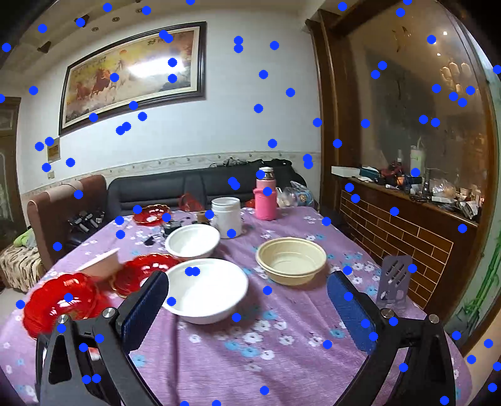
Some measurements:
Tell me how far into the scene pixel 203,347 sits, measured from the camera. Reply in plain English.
Close to 23 cm.
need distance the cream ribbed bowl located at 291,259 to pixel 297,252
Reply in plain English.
Roughly 2 cm in a straight line.
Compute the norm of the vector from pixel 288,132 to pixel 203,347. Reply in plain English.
Somewhere around 187 cm.
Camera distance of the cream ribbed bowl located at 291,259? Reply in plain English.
It's roughly 42 cm from the lens.
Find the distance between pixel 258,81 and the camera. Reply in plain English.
Its depth is about 153 cm.
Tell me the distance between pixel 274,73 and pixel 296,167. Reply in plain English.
101 cm or so.
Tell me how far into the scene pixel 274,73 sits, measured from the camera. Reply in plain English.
Somewhere near 152 cm.
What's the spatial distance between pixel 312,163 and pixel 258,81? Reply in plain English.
Just about 99 cm.
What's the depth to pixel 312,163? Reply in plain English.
Close to 184 cm.
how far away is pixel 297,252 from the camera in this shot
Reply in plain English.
It's about 42 cm away.
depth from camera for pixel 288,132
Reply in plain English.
Pixel 288,132 sits about 173 cm away.
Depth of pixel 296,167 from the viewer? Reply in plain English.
Estimated at 184 cm.
